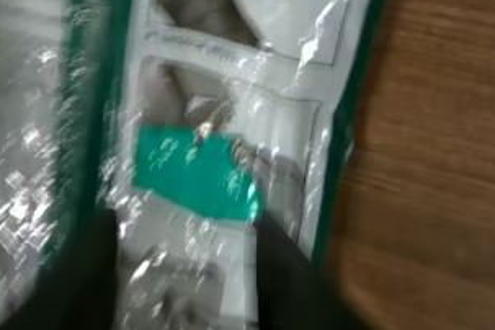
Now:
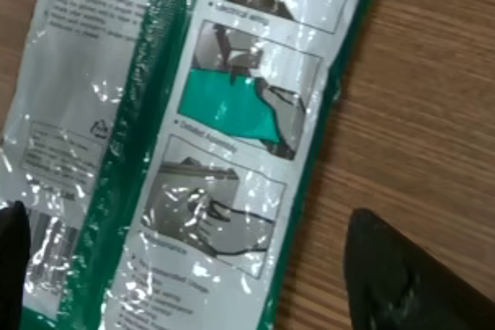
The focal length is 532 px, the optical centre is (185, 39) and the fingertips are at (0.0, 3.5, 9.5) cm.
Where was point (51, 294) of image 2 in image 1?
out of view
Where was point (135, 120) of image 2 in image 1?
[76, 201]
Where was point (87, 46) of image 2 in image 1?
out of view
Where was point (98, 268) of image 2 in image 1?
out of view
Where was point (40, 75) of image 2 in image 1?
out of view
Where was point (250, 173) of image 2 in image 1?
[237, 272]
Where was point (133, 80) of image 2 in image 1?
[64, 149]
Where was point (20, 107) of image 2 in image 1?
out of view
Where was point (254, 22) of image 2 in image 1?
[216, 54]
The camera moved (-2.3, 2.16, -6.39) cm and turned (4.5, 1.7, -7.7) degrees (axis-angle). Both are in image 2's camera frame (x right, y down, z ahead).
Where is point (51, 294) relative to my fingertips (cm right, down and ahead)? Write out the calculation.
In image 1: out of view, so can't triangulate
Depth ≈ 22.5 cm
Right of the camera = (x − centre x) × depth / focal length = (51 − 185) × 22.5 / 532 = -5.7 cm
Down from the camera = (y − centre y) × depth / focal length = (294 − 39) × 22.5 / 532 = 10.8 cm
Offset = (right, down, depth) − fingertips = (-5.7, 10.8, 22.5) − (0.0, 3.5, 9.5) = (-5.7, 7.3, 13.0) cm
If I closed now, would that point be between the fingertips? no
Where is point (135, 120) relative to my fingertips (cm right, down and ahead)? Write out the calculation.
In image 1: (76, 201)
Lens distortion: small
Without the rotation = (76, 201) rotated by (-4.5, -1.7, 7.7) degrees = (32, 231)
Parallax in y = 231 − 120 = 111 px
Pixels from centre = 231 − 39 = 192 px
Depth = (focal length × move down − pixels from centre × move ahead) / parallax = (532 × 2.16 − 192 × (-6.39)) / 111 = (1149.12 − (-1226.88)) / 111 = 2376 / 111 = 21.4 cm
Right of the camera = (x − centre x) × depth / focal length = (135 − 185) × 21.4 / 532 = -2.0 cm
Down from the camera = (y − centre y) × depth / focal length = (120 − 39) × 21.4 / 532 = 3.3 cm
Offset = (right, down, depth) − fingertips = (-2.0, 3.3, 21.4) − (0.0, 3.5, 9.5) = (-2.0, -0.2, 11.9) cm
If I closed now, would that point be between the fingertips? no
